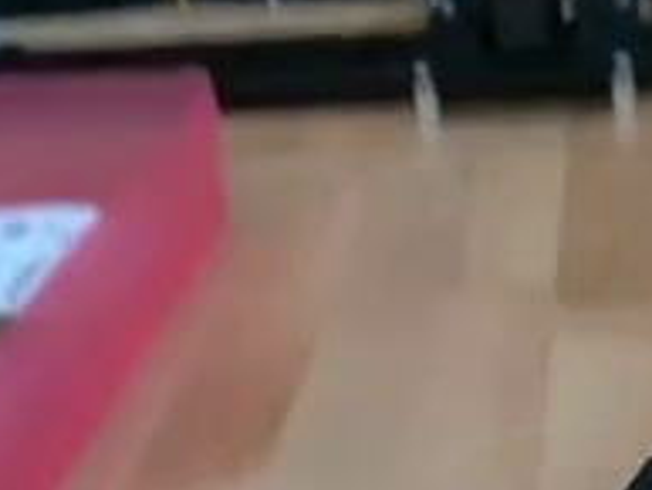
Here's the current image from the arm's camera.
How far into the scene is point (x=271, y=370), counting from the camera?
429 mm
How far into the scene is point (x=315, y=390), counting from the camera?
413 mm
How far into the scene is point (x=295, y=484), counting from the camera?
370 mm
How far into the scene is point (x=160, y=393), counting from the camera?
430 mm
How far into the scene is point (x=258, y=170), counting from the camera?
584 mm
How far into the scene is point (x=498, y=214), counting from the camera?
504 mm
